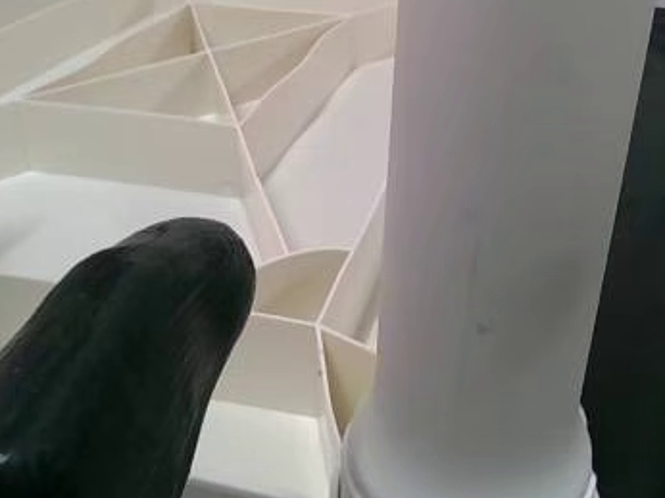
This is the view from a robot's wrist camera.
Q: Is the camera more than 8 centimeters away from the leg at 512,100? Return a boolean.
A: true
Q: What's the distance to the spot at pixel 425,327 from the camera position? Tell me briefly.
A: Estimated at 12.7 centimeters.
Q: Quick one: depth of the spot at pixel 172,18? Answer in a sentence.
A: I'd estimate 46.5 centimeters.
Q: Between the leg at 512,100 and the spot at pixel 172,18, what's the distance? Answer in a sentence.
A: It comes to 39.8 centimeters.
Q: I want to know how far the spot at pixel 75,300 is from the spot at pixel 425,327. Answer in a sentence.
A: The distance is about 6.5 centimeters.
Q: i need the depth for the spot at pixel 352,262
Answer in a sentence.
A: It's about 23.3 centimeters away.
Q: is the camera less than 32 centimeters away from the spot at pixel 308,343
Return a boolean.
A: true
